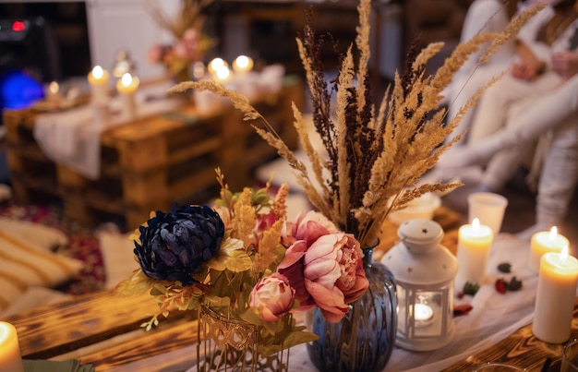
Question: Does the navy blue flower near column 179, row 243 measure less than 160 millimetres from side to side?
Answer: yes

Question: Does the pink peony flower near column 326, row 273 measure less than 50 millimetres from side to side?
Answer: no

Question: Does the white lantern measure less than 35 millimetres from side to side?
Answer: no

